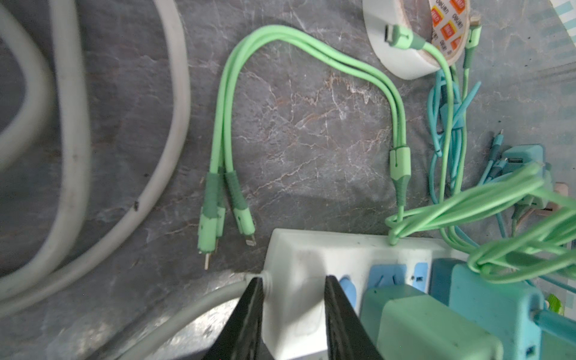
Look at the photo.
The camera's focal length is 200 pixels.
lateral correction for the short white power strip ... 7 mm to the right
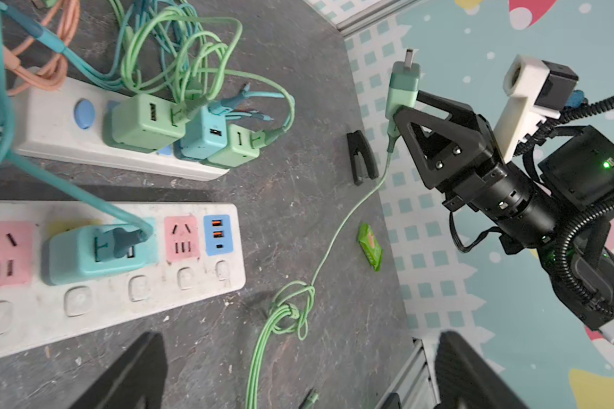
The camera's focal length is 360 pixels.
lateral correction for the power strip @ (52, 137) ... 160 mm to the left
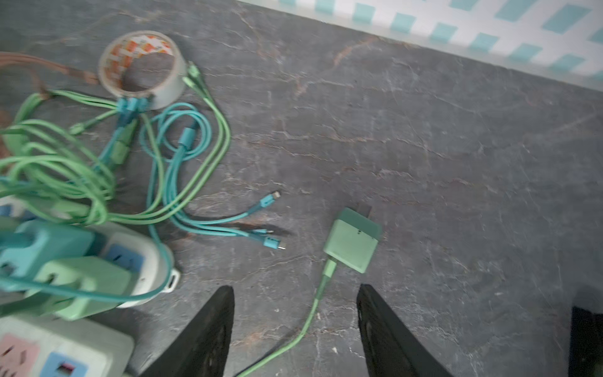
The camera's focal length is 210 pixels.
lateral correction for the power strip @ (47, 346) ... 199 mm to the left
